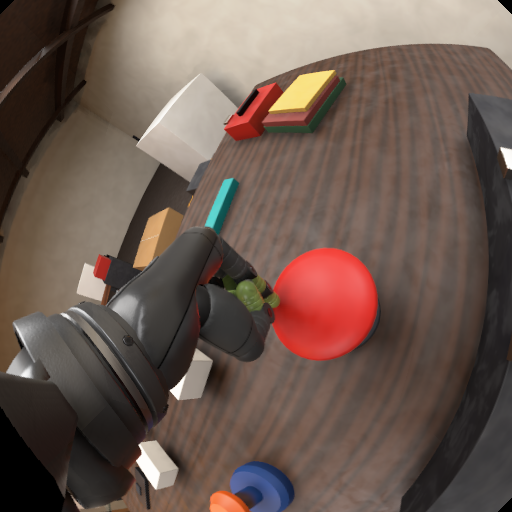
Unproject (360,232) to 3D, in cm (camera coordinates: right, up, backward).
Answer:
(14.9, 3.3, -27.6)

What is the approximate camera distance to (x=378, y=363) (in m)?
0.203

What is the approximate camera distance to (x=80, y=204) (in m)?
3.069

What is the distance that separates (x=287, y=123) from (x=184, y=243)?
1.431ft

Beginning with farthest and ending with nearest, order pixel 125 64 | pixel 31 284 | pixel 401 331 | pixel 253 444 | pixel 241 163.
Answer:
pixel 31 284 > pixel 125 64 > pixel 241 163 > pixel 253 444 > pixel 401 331

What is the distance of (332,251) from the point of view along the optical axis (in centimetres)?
18.7

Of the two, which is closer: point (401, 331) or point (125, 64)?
point (401, 331)

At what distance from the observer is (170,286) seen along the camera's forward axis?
0.082 metres

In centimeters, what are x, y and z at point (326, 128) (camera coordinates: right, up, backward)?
(15.3, 27.6, -38.5)

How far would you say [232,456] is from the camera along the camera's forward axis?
25.2cm

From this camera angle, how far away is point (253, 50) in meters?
1.447

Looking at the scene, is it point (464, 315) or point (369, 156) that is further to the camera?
point (369, 156)

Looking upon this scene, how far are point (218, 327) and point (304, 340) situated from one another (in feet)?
0.329

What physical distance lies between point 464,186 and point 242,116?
1.816ft

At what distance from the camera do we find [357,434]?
176 mm

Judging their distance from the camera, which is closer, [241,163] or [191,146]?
[241,163]

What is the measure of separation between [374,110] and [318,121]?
13.1 cm

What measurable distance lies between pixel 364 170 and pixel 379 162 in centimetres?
3.1

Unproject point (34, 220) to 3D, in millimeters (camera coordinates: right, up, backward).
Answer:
(-4117, 660, -2356)

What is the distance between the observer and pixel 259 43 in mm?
1346

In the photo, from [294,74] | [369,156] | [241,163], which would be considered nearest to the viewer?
[369,156]

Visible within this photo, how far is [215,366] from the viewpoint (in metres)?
0.347

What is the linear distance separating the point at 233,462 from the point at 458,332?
39.7 cm
